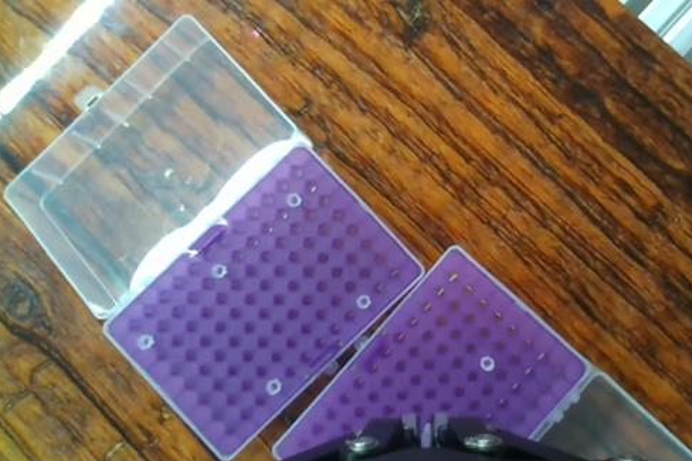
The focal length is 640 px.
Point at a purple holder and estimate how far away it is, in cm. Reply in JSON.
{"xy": [257, 307], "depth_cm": 28.4}
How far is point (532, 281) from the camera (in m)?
0.328
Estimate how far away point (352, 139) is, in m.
0.331
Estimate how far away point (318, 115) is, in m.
0.331
